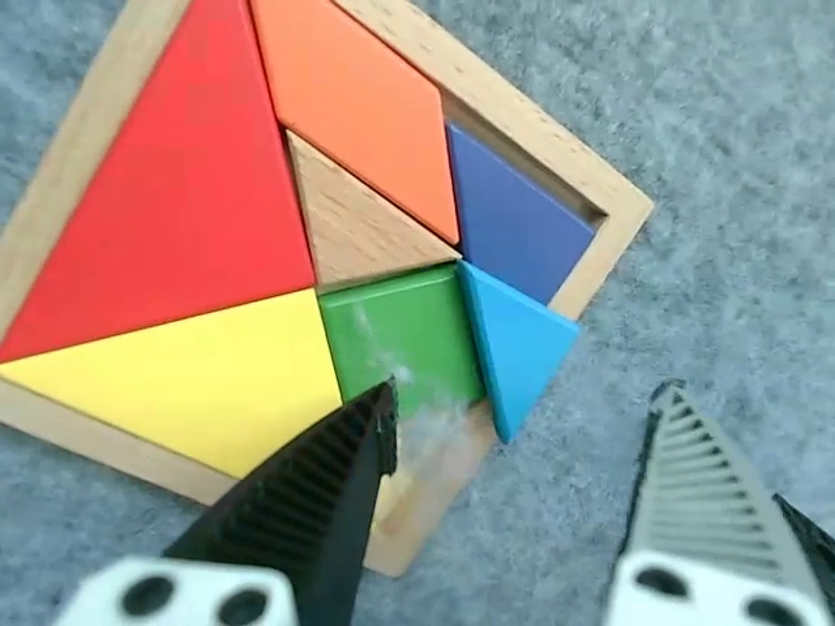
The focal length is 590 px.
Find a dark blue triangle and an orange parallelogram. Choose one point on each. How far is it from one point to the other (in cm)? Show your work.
Dark blue triangle: at (516, 222), depth ≈ 14.2 cm
Orange parallelogram: at (354, 106), depth ≈ 12.5 cm
Difference across the image ≈ 4.3 cm
Depth difference = 14.2 − 12.5 = 1.7 cm
Total distance = √(difference across the image² + depth difference²) = √(4.3² + 1.7²) = 4.6 cm
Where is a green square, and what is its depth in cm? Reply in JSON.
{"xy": [406, 339], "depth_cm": 14.3}
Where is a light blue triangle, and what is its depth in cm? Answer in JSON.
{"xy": [522, 344], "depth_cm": 14.8}
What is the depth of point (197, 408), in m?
0.132
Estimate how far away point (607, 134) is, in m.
0.151
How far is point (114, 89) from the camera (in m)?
0.114
